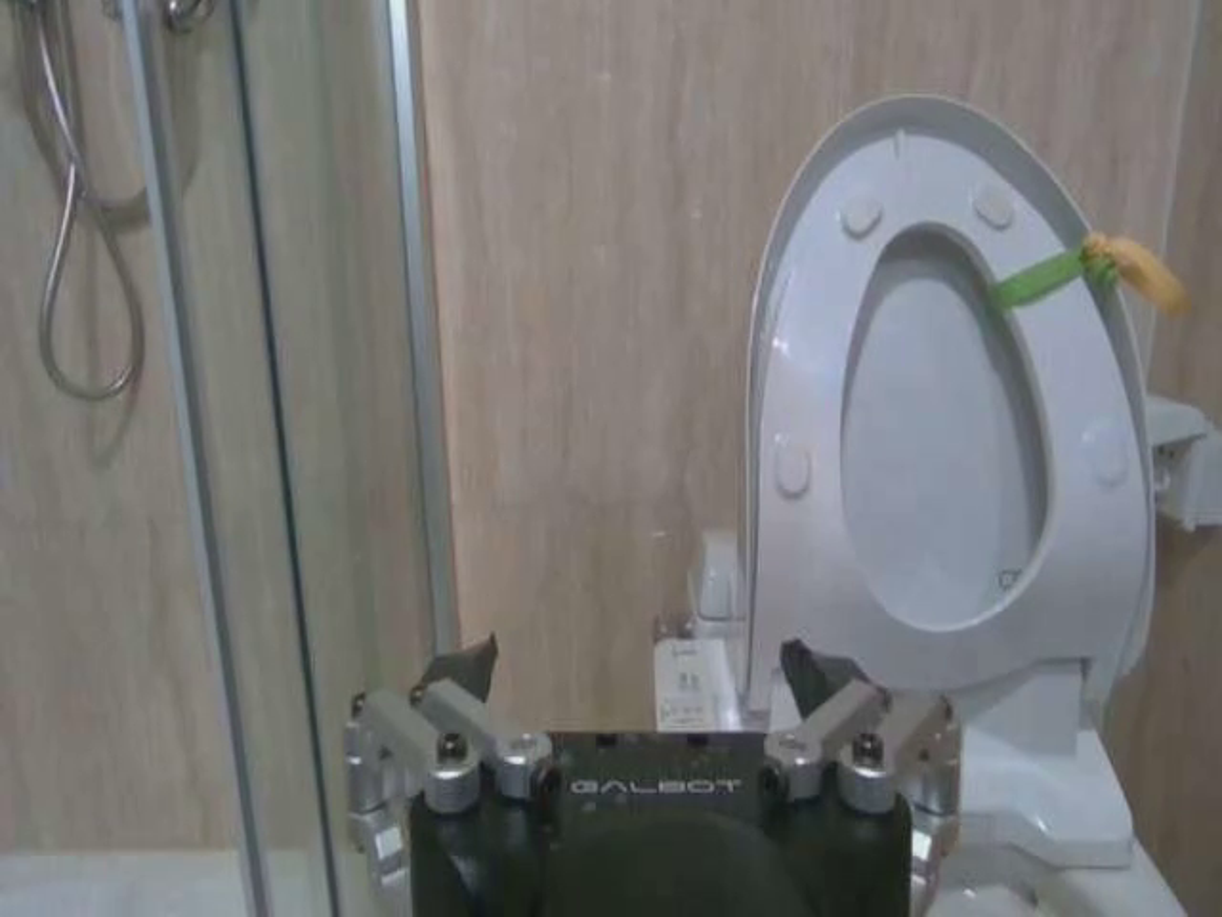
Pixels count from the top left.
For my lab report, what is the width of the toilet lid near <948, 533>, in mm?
372 mm

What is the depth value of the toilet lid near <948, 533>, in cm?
65.4 cm

